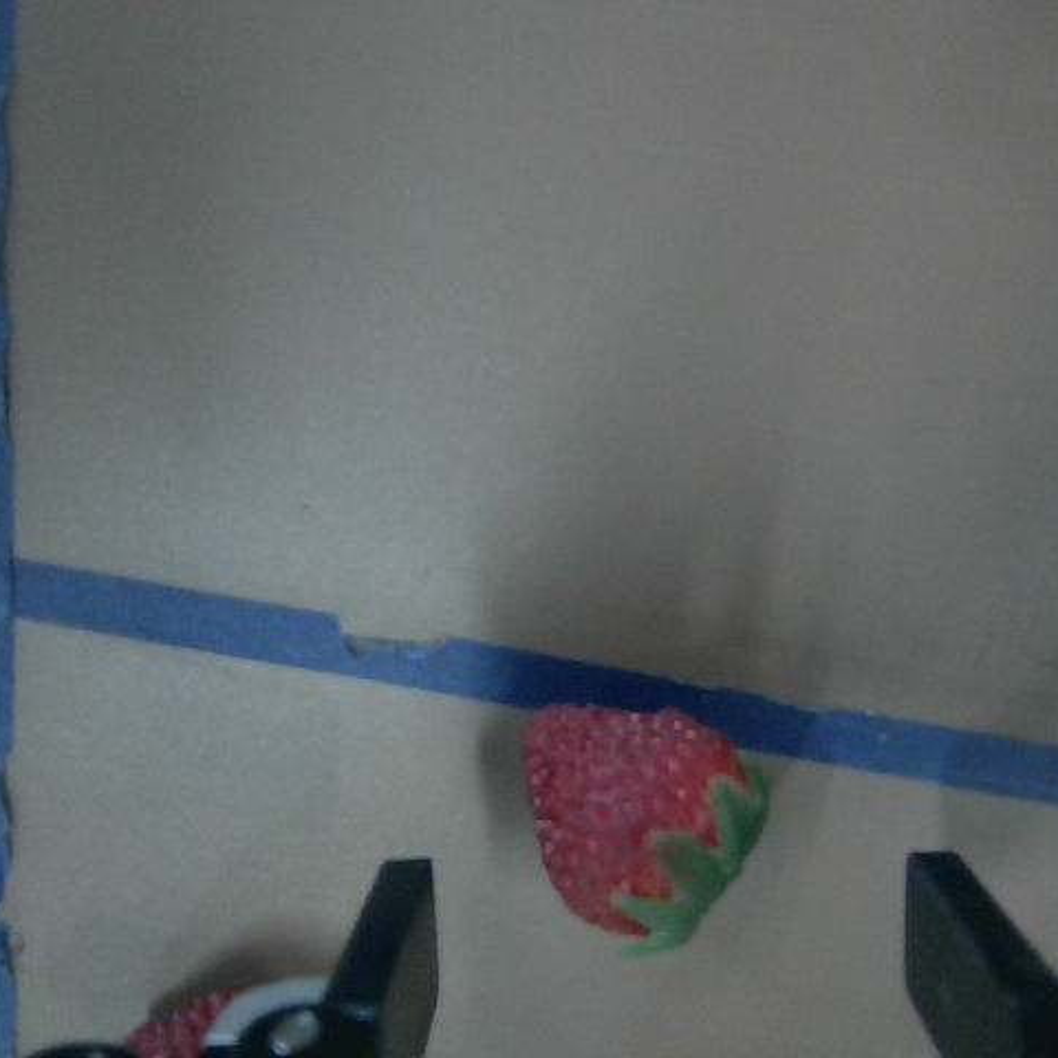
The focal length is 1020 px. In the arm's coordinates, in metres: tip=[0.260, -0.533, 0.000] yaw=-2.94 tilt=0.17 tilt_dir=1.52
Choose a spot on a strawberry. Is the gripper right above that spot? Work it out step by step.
Strawberry: at (646, 805)
Going straight down, the gripper lands at: (667, 885)
Gap right in the picture ≈ -0.003 m
Gap up in the picture ≈ 0.030 m
Picture right, in the arm's axes = (cos(yaw), sin(yaw)) = (cos(-2.94), sin(-2.94)) = (-0.980, -0.200)
Picture up, in the arm's axes = (-sin(yaw), cos(yaw)) = (0.200, -0.980)
Move = gap right × picture right + gap up × picture up = -0.003 × (-0.980, -0.200) + 0.030 × (0.200, -0.980) = (0.009, -0.029) m
Target = tip + move = (0.260, -0.533) + (0.009, -0.029) = (0.269, -0.562) m
Distance to move = √(0.009² + (-0.029)²) = 0.030 m
Lined up (within 0.02 m)? 0.030 ≥ 0.02, so no
